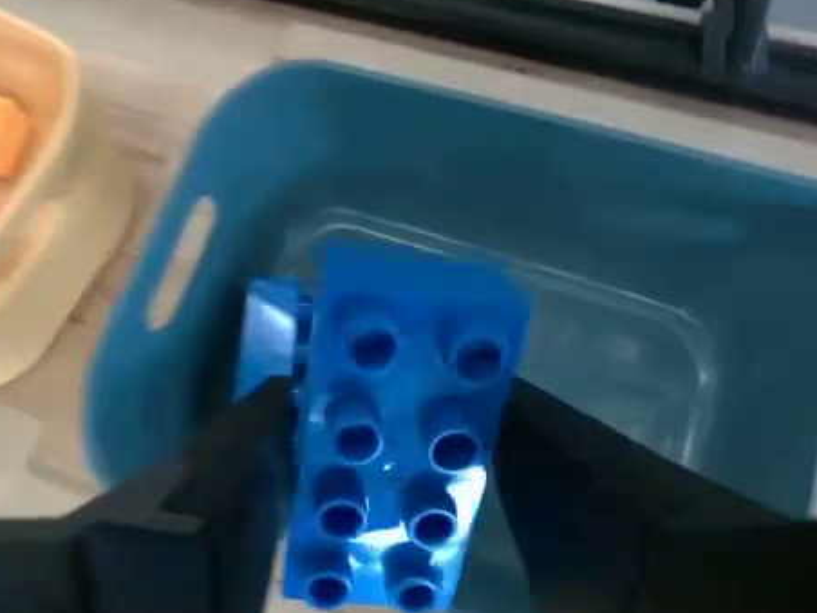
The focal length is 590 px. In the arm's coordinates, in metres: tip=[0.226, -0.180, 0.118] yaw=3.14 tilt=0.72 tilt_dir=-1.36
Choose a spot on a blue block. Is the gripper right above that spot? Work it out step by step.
Blue block: at (394, 424)
Spot straight below the gripper: (391, 400)
Gap right in the image ≈ 0.002 m
Gap up in the image ≈ -0.007 m
Image right, in the arm's axes = (cos(yaw), sin(yaw)) = (cos(3.14), sin(3.14)) = (-1.000, 0.002)
Image up, in the arm's axes = (-sin(yaw), cos(yaw)) = (-0.002, -1.000)
Move = gap right · image right + gap up · image up = 0.002 · (-1.000, 0.002) + (-0.007) · (-0.002, -1.000) = (-0.002, 0.007) m
Goal = tip + move = (0.226, -0.180) + (-0.002, 0.007) = (0.224, -0.173) m
Length of the move = √((-0.002)² + 0.007²) = 0.007 m
Lined up (within 0.02 m)? 0.007 < 0.02, so yes
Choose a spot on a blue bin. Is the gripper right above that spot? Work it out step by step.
Blue bin: at (543, 145)
Spot straight below the gripper: (391, 400)
Gap right in the image ≈ 0.046 m
Gap up in the image ≈ 0.089 m
Image right, in the arm's axes = (cos(yaw), sin(yaw)) = (cos(3.14), sin(3.14)) = (-1.000, 0.002)
Image up, in the arm's axes = (-sin(yaw), cos(yaw)) = (-0.002, -1.000)
Move = gap right · image right + gap up · image up = 0.046 · (-1.000, 0.002) + 0.089 · (-0.002, -1.000) = (-0.046, -0.089) m
Goal = tip + move = (0.226, -0.180) + (-0.046, -0.089) = (0.180, -0.269) m
Length of the move = √((-0.046)² + (-0.089)²) = 0.100 m
Lined up (within 0.02 m)? 0.100 ≥ 0.02, so no
